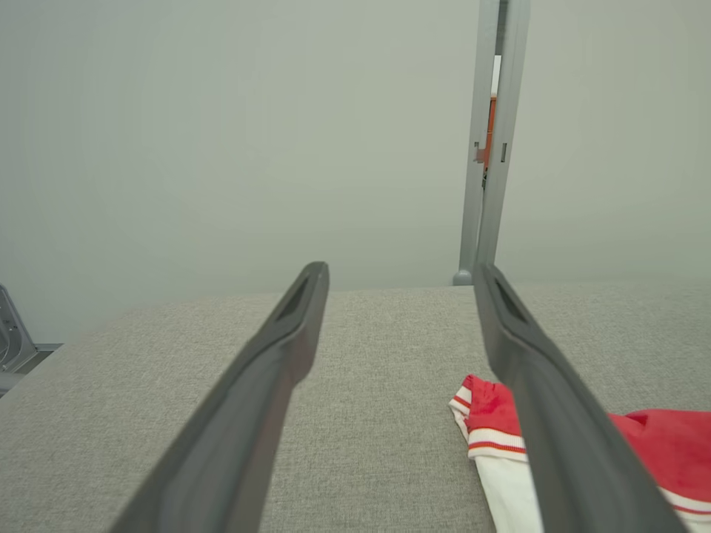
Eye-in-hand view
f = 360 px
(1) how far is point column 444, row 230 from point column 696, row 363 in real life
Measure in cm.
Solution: 46.4 cm
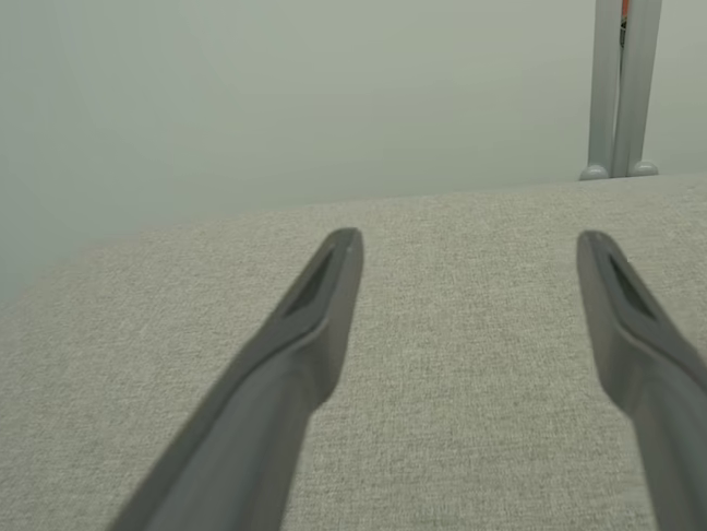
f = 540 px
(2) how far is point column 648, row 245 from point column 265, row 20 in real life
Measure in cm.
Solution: 51.7 cm
